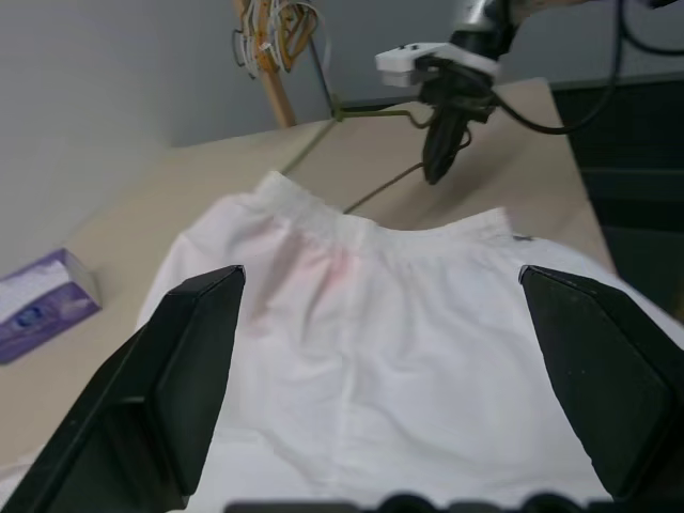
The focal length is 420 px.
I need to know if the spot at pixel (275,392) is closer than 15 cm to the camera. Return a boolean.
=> False
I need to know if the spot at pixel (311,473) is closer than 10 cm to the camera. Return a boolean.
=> False
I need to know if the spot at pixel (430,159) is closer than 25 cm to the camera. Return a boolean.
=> False
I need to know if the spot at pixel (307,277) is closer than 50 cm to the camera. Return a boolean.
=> True
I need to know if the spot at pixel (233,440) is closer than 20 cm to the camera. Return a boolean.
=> False
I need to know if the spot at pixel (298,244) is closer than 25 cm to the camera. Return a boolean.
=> False
